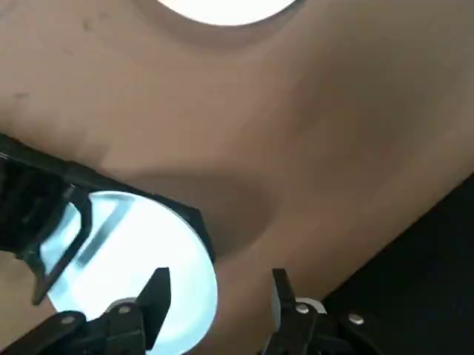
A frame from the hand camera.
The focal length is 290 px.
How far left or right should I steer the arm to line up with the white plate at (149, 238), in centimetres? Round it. It's 8 centimetres left.
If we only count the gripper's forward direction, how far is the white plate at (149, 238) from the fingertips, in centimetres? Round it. About 14 centimetres, forward only.
